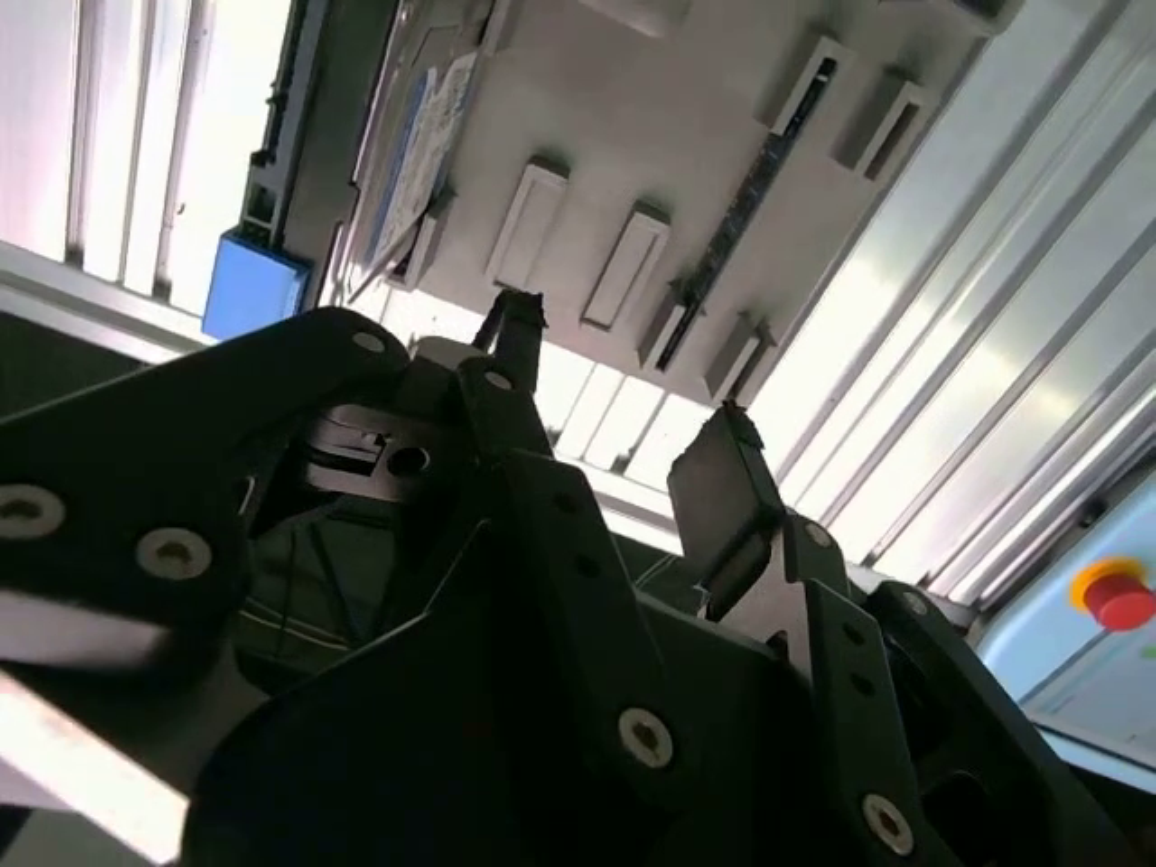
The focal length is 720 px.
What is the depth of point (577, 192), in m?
0.30
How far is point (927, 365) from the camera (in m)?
0.35
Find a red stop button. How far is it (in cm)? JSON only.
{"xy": [1111, 593], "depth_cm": 35.4}
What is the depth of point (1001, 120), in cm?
28.9
